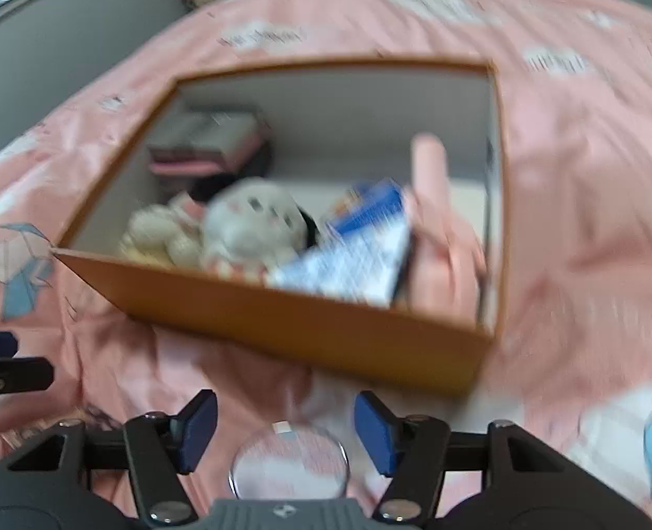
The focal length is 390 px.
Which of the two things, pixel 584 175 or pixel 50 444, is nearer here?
pixel 50 444

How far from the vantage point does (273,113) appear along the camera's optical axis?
35.5 centimetres

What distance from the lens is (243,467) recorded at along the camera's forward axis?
21.0 centimetres

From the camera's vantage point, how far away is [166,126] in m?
0.343

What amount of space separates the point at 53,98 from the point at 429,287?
1.687m

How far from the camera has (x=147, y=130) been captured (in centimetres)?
32.0

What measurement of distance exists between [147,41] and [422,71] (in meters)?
1.954

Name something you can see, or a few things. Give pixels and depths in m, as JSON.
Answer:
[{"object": "pink tube", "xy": [434, 190], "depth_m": 0.268}, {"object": "pink bedspread", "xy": [606, 190], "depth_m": 0.249}, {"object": "blue-and-white packet", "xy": [356, 263], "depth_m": 0.208}, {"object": "orange cardboard box", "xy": [293, 324], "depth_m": 0.207}]

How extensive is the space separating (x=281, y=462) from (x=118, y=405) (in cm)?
13.4

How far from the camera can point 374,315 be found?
6.69 inches

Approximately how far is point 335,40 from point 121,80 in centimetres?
46.1

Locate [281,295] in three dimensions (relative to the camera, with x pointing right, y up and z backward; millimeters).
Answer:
(-21, -14, -182)

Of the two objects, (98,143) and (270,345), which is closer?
(270,345)

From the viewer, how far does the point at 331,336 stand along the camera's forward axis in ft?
0.670

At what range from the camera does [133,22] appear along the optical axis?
4.915 ft

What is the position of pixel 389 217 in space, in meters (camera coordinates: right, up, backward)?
(0.041, 0.031, -0.248)

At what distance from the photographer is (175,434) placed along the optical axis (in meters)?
0.083

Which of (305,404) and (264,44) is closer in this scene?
(305,404)
